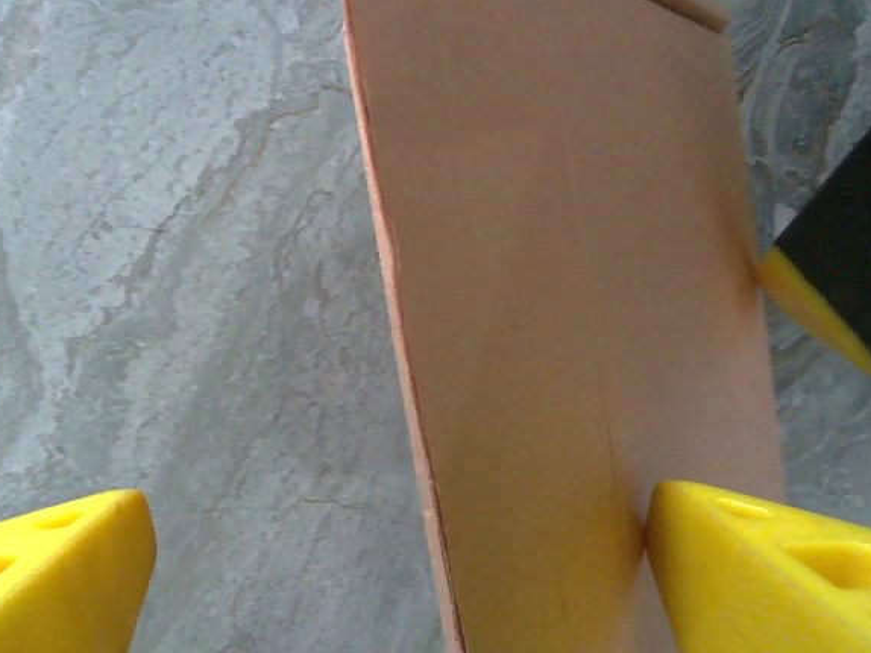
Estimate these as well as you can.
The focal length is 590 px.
Q: Give the horizontal offset in the image from the fingertips to the box at x=559, y=228. I need it in inches.
A: right by 1.0
Q: How far forward must the end effector still travel before its fingertips draw even with the box at x=559, y=228? I need it in inches.
A: 0.7
